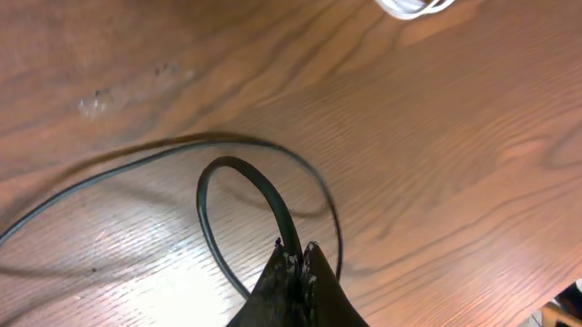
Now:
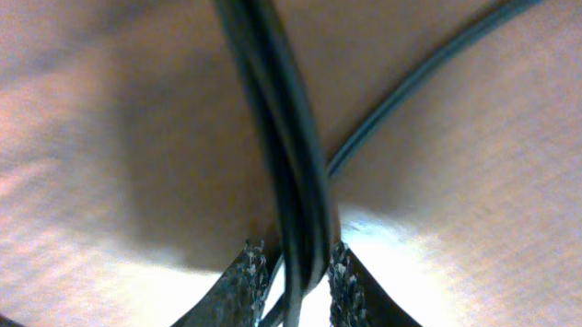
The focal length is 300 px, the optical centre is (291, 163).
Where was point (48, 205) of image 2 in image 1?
out of view
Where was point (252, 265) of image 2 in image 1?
on the gripper
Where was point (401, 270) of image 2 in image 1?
[145, 275]
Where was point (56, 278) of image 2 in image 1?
out of view
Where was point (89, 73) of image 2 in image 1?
out of view
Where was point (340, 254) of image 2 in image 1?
on the gripper
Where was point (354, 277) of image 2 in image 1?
on the gripper
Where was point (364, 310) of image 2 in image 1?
on the gripper
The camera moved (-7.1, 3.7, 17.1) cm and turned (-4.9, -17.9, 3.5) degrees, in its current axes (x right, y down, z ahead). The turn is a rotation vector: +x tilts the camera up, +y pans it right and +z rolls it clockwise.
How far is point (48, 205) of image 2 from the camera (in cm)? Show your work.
In image 1: out of view, so can't triangulate
Depth ≈ 9.0 cm
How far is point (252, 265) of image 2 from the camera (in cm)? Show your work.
In image 1: it moves with the camera, so can't triangulate
Depth ≈ 9.1 cm
